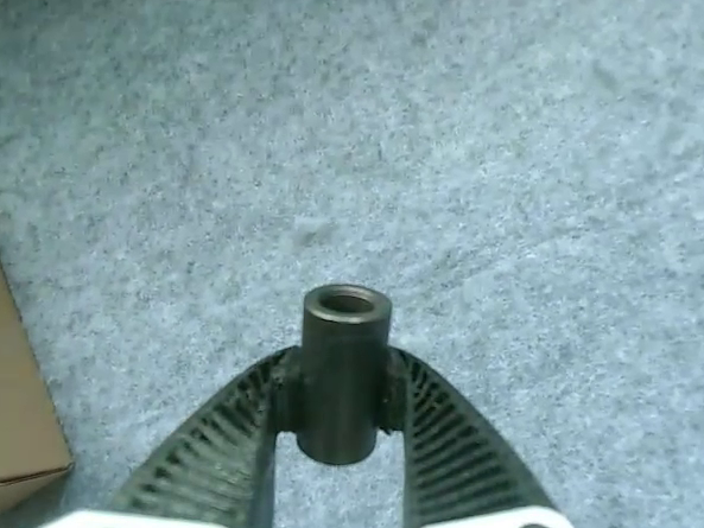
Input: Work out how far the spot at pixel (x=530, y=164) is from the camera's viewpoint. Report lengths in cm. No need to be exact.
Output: 20 cm
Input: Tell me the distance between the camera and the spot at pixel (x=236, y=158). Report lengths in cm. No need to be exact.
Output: 23 cm
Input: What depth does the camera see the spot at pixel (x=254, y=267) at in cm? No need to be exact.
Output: 21 cm
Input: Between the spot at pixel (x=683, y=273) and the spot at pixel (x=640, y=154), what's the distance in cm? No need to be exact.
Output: 5 cm
